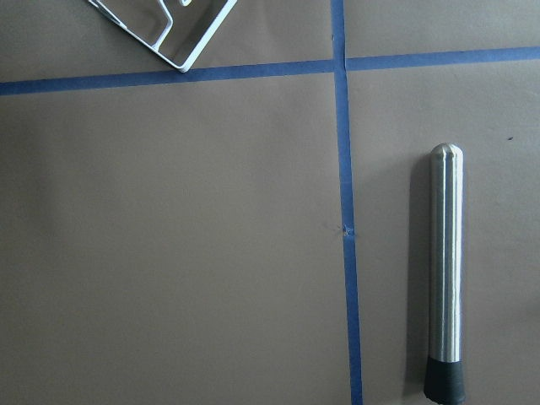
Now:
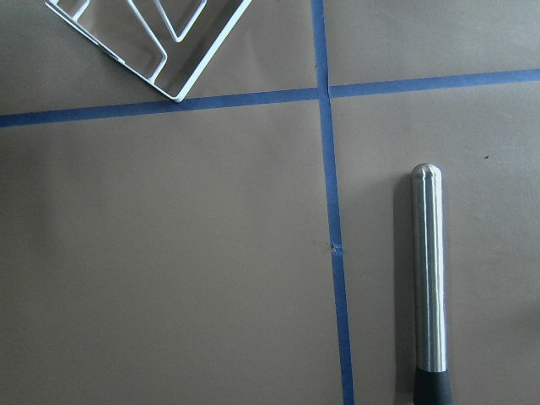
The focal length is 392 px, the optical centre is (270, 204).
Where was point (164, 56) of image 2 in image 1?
[170, 22]
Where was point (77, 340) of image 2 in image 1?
[75, 322]
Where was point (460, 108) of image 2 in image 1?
[484, 85]
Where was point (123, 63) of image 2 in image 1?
[125, 28]
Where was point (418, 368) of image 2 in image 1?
[430, 358]
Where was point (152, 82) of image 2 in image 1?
[156, 49]
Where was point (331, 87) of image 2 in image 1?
[347, 59]
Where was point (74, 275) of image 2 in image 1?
[72, 254]
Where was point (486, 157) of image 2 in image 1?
[510, 138]
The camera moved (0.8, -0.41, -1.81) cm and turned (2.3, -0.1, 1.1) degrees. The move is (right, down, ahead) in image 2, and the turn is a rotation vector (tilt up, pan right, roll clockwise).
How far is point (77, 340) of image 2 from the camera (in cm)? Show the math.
Match in image 1: (75, 322)
Lens distortion: small
Without the rotation = (75, 322) rotated by (-2.3, 0.1, -1.1) degrees = (76, 343)
Shift in y = 343 - 340 = 3 px, too small to triangulate
Depth: about 33.3 cm
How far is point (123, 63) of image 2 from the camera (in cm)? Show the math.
Match in image 1: (125, 28)
Lens distortion: small
Without the rotation = (125, 28) rotated by (-2.3, 0.1, -1.1) degrees = (125, 49)
Shift in y = 49 - 63 = -14 px
Pixels from centre = 49 - 204 = -155 px
Depth = (focal length * move down - pixels from centre * move ahead) / shift = (392 * (-0.41) - (-155) * (-1.81)) / (-14) = (-160.72 - 280.55) / (-14) = -441.27 / (-14) = 31.5 cm
